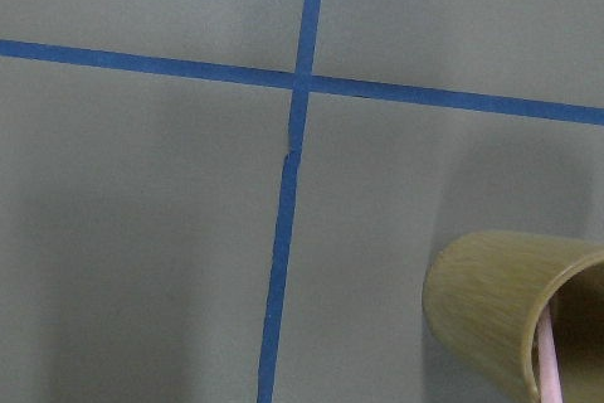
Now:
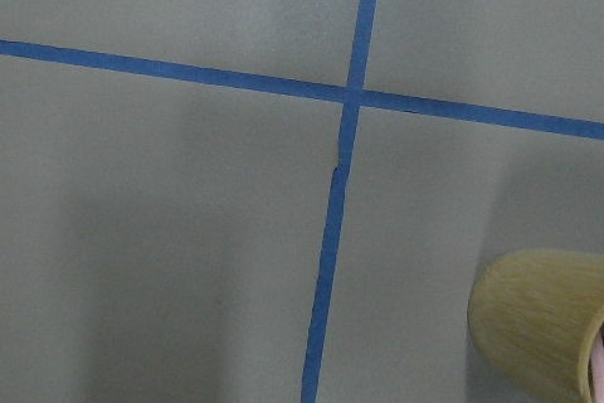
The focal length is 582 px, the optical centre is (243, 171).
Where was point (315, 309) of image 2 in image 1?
[270, 299]
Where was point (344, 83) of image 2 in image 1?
[292, 69]
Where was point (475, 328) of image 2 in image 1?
[429, 312]
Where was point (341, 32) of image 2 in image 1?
[288, 16]
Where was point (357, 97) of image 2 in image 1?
[306, 83]
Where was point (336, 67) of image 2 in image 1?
[284, 52]
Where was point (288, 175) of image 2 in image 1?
[239, 165]
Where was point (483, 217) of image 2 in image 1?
[436, 200]
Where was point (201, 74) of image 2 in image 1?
[146, 64]
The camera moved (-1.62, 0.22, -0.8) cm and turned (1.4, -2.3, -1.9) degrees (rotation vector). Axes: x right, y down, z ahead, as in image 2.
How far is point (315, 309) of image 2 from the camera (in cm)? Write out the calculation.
Same point in image 1: (270, 299)
Lens distortion: small
Corrected for the turn = (270, 299) rotated by (-1.4, 2.3, 1.9) degrees = (289, 316)
Disparity in x = 289 − 315 = -26 px
Pixels from centre = 289 − 243 = 46 px
Depth = (focal length × move right − pixels from centre × move ahead) ÷ disparity = (582 × (-1.62) − 46 × (-0.8)) ÷ (-26) = (-942.84 − (-36.8)) ÷ (-26) = -906.04 ÷ (-26) = 34.8 cm
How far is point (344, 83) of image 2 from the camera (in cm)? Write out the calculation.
Same point in image 1: (292, 69)
Lens distortion: small
Corrected for the turn = (292, 69) rotated by (-1.4, 2.3, 1.9) degrees = (319, 85)
Disparity in x = 319 − 344 = -25 px
Pixels from centre = 319 − 243 = 76 px
Depth = (focal length × move right − pixels from centre × move ahead) ÷ disparity = (582 × (-1.62) − 76 × (-0.8)) ÷ (-25) = (-942.84 − (-60.8)) ÷ (-25) = -882.04 ÷ (-25) = 35.3 cm
